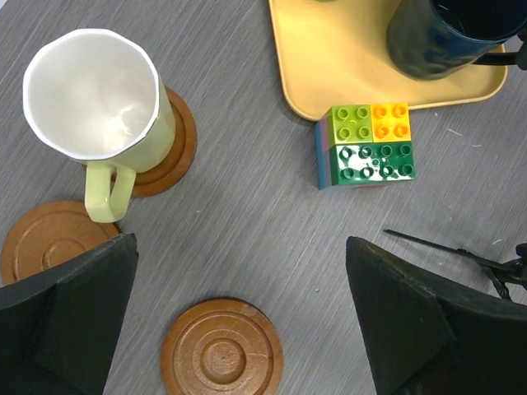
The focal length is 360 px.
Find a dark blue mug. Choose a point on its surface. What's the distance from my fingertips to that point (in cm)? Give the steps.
Where the fingertips would meet: pixel (240, 242), depth ≈ 14.9 cm
Dark blue mug: pixel (443, 32), depth ≈ 27.2 cm
Forward = object depth - fingertip depth = 27.2 - 14.9 = 12.3 cm
Right of the fingertips ≈ 15.5 cm
Down from the fingertips ≈ -14.7 cm
Distance = sqrt(forward^2 + right^2 + down^2) = sqrt(12.3^2 + 15.5^2 + (-14.7)^2) = 24.7 cm
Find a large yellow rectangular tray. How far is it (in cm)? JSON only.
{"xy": [337, 69], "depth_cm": 34.5}
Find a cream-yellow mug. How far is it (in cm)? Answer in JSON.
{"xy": [96, 106], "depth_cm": 29.4}
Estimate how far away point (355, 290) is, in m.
0.135
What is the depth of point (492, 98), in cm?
35.3
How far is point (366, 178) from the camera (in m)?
0.282
